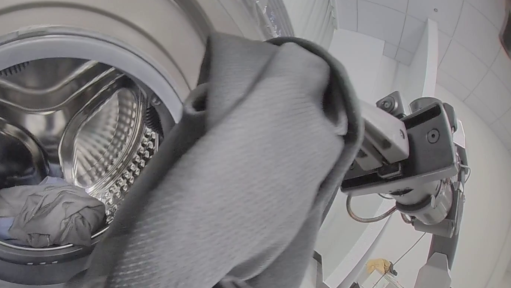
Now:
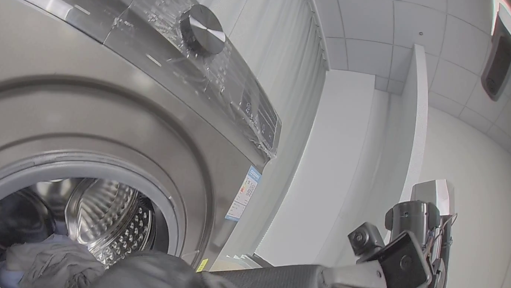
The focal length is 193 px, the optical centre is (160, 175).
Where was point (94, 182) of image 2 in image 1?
[92, 114]
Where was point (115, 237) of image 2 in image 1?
[115, 180]
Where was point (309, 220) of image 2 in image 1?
hidden
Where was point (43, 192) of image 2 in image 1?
[35, 130]
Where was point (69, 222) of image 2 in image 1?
[64, 163]
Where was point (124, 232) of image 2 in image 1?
[124, 174]
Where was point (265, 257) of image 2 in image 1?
hidden
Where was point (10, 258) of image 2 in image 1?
out of view
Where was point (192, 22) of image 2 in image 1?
out of view
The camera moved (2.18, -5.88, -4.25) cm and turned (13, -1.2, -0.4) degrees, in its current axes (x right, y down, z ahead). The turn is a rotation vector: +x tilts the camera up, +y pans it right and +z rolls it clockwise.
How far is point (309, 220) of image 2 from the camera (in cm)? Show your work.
Same point in image 1: hidden, so can't triangulate
Depth ≈ 190.5 cm
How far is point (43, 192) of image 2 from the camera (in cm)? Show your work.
Same point in image 1: (35, 130)
Lens distortion: too large to triangulate
Depth ≈ 42.9 cm
